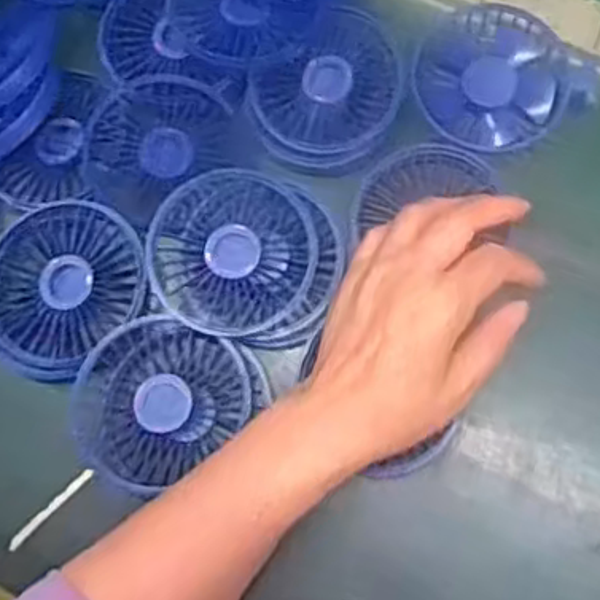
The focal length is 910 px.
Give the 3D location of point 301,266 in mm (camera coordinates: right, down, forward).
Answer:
(1, -20, 501)

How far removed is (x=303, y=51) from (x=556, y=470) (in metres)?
0.266

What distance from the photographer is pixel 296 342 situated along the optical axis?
50.3 cm

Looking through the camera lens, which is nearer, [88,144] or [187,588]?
[187,588]

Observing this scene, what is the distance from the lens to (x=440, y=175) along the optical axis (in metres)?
0.510

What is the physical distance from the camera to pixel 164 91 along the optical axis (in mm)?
515

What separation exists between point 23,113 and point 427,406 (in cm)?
28.0

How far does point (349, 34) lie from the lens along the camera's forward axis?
50.5cm

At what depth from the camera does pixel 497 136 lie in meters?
0.507

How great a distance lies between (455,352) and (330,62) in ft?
0.587

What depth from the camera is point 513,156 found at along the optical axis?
0.511m

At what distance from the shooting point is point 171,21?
511mm

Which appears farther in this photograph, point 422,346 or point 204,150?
point 204,150

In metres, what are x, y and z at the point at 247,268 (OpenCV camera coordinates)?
(-0.028, -0.019, 0.501)

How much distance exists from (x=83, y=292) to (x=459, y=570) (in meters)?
0.247

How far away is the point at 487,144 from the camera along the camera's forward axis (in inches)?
19.99

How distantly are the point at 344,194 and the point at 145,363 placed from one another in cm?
13.8

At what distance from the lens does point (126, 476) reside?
50.8 centimetres

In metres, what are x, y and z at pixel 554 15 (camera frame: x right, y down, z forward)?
(0.150, -0.168, 0.508)

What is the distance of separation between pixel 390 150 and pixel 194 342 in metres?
0.149

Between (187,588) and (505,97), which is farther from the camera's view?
(505,97)
